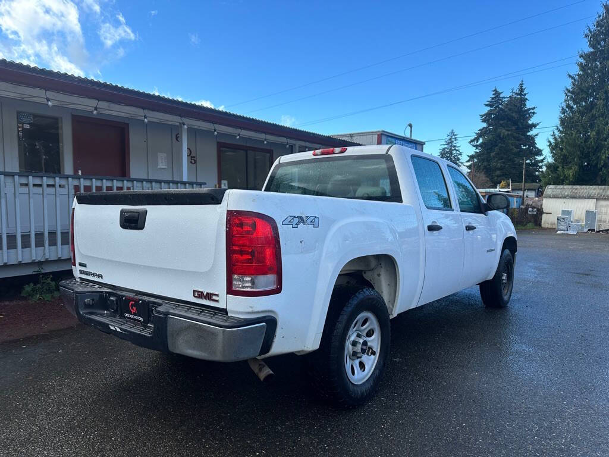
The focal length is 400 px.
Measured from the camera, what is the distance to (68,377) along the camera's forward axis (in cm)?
343

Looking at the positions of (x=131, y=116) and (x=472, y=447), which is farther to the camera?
(x=131, y=116)

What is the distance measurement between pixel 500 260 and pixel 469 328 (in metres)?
1.17

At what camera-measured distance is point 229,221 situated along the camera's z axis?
219 cm

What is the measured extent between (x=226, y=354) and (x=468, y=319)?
4077 mm

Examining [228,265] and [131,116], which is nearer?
[228,265]

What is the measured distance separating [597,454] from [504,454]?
567mm

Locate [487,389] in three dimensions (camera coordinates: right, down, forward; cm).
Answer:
(149, 131, 326)

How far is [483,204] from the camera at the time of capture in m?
5.02

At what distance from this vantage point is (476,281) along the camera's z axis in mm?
4871

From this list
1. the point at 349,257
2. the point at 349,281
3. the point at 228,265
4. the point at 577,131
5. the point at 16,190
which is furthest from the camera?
the point at 577,131

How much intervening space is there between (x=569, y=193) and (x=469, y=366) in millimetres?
30856

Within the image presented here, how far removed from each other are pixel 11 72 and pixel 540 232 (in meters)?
26.5

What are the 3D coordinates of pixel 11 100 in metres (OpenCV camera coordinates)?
(-5.69, -2.49, 7.79)

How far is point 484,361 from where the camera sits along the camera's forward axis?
3836 mm

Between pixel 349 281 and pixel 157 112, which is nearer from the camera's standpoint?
pixel 349 281

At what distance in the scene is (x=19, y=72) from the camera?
6.07 meters

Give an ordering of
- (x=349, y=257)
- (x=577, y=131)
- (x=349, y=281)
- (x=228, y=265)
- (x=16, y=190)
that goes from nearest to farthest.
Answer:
(x=228, y=265) < (x=349, y=257) < (x=349, y=281) < (x=16, y=190) < (x=577, y=131)

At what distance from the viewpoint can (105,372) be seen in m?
3.53

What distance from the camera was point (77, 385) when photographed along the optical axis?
3.27 m

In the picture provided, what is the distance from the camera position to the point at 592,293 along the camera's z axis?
6.97 metres

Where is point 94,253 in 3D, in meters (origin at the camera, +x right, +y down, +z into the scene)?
(-1.61, 0.19, 3.07)

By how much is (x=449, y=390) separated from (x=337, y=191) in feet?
6.50
